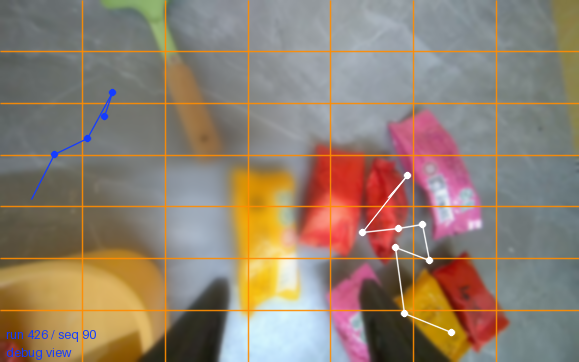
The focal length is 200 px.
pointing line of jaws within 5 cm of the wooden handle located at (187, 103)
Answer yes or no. no
